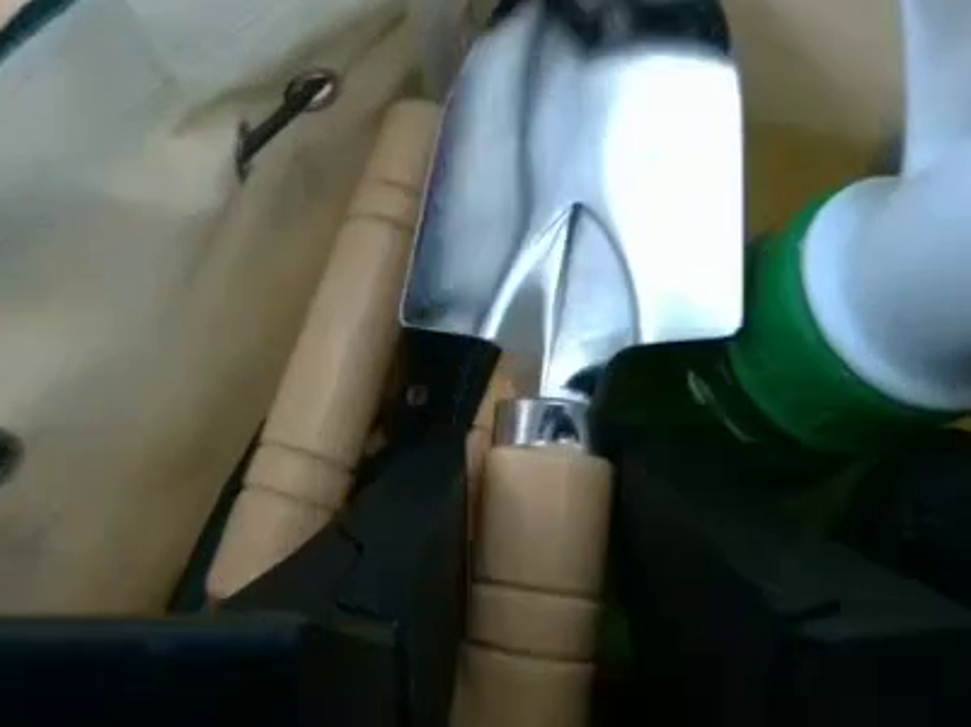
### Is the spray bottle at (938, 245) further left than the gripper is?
No

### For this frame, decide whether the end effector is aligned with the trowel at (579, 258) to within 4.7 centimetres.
Yes

